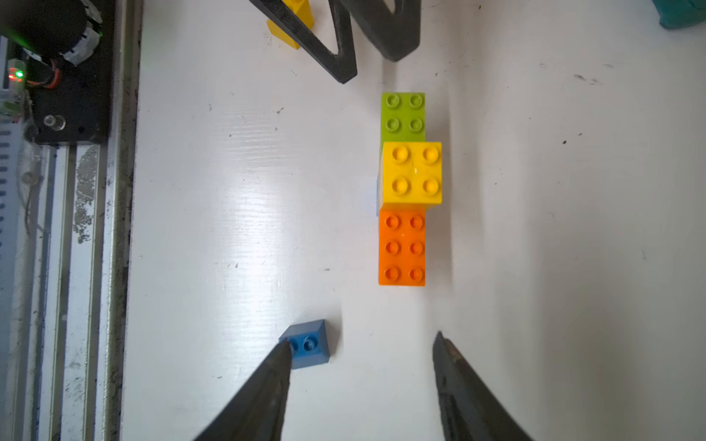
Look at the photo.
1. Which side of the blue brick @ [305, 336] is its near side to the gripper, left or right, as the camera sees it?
Right
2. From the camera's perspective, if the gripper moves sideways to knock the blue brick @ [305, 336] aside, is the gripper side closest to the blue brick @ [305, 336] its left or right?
Left
